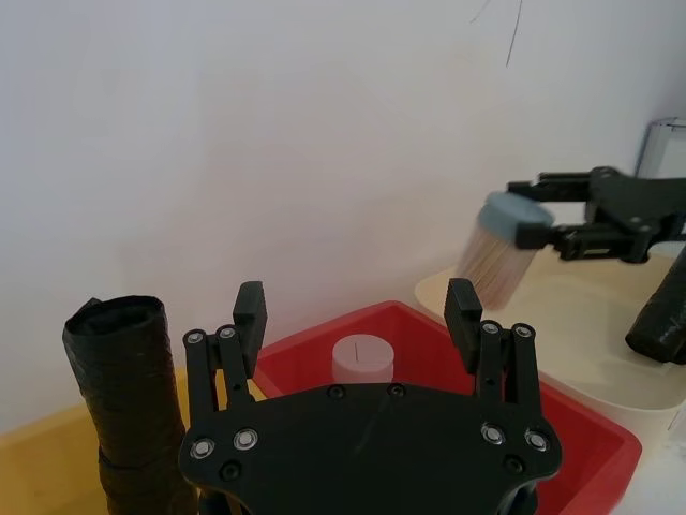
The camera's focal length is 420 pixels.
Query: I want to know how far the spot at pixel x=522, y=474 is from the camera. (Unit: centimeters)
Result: 10 centimeters
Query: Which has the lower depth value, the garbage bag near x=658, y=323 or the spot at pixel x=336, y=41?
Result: The spot at pixel x=336, y=41
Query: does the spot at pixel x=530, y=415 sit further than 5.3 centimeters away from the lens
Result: Yes
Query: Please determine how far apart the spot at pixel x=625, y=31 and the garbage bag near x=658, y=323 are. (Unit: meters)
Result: 0.45 meters
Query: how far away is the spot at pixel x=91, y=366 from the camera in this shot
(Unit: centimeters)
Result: 20 centimeters
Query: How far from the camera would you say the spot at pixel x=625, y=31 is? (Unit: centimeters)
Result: 62 centimeters
